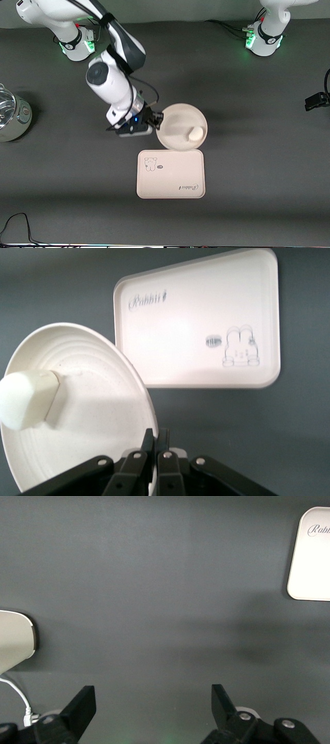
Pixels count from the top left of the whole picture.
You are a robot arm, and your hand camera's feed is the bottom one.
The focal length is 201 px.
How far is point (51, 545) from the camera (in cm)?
49.9
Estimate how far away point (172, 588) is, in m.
0.527
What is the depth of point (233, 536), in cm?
49.6
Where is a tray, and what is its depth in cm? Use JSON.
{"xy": [312, 555], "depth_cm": 50.4}
